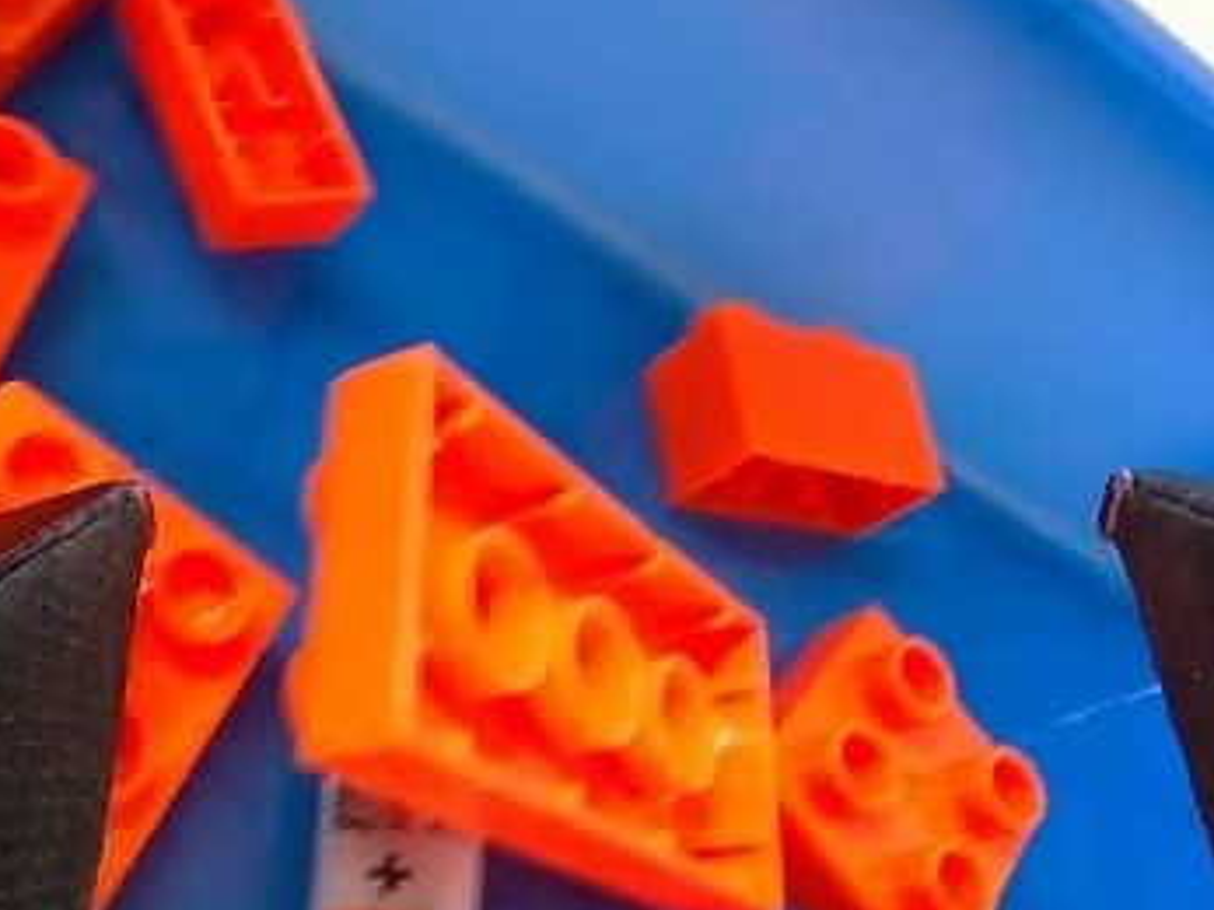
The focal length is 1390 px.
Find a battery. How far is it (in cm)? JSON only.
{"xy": [390, 890], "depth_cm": 12.2}
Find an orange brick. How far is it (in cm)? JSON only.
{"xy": [523, 652], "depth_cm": 11.9}
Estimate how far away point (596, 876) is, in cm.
13.3
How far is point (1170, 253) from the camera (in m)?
0.172
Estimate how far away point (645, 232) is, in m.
0.191
